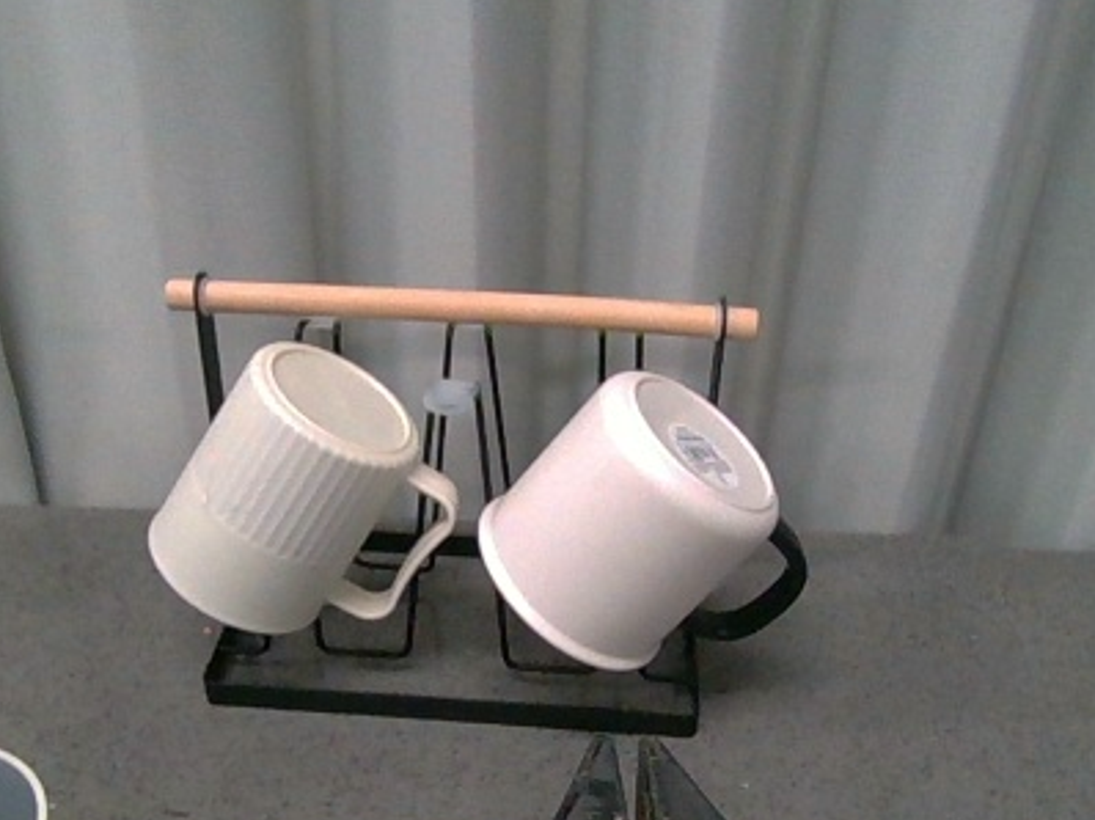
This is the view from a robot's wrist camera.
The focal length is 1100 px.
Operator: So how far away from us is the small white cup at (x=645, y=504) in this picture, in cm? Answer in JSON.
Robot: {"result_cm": 40.0}
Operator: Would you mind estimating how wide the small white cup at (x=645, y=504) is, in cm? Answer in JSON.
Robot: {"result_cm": 11.2}
